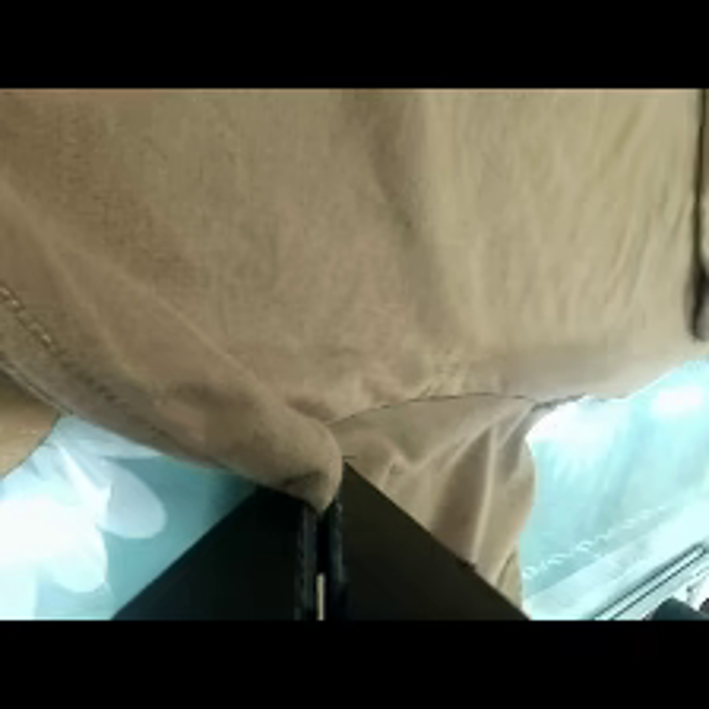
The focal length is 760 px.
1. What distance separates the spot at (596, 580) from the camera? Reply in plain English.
47.2 cm or so.
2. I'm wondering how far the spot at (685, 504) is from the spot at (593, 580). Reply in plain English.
approx 13.6 cm
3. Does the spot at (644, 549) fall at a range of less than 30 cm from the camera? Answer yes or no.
no
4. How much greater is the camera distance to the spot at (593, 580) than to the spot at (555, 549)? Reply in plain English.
About 7.0 cm further away.
